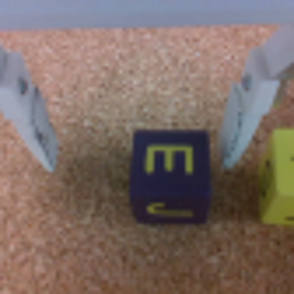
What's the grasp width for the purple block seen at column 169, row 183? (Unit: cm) about 3.3 cm
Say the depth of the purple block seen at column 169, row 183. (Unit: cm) about 15.9 cm
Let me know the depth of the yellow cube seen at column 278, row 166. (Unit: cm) about 16.0 cm
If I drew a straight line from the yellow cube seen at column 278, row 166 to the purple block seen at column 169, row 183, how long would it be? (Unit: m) about 0.047 m
